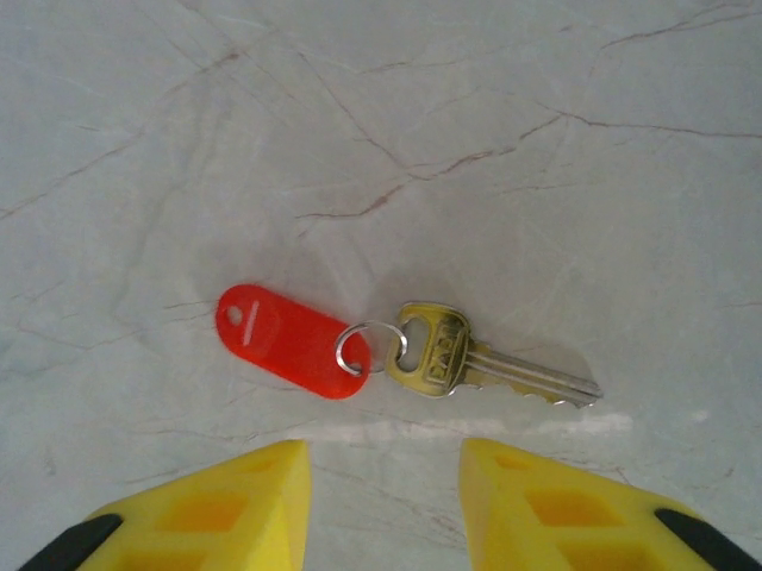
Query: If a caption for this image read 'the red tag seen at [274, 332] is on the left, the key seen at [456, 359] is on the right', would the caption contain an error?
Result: No
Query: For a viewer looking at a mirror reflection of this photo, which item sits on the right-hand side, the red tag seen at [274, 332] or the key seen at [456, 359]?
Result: The red tag
